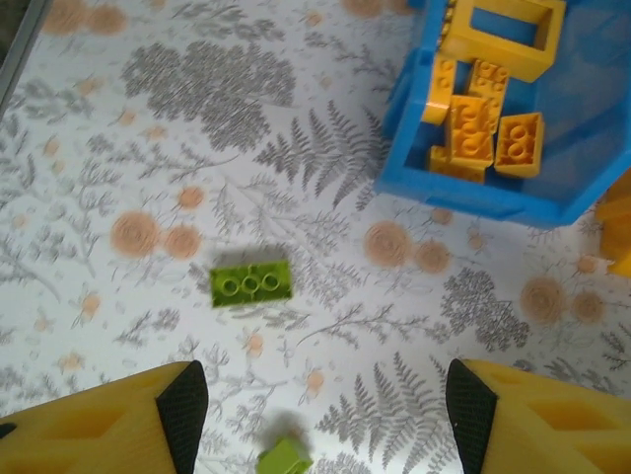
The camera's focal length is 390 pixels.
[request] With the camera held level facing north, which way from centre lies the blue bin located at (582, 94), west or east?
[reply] East
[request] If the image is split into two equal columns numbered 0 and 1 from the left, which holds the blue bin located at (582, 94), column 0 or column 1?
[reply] Column 1
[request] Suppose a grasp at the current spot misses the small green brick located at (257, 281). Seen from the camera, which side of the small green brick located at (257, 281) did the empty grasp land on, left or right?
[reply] Right
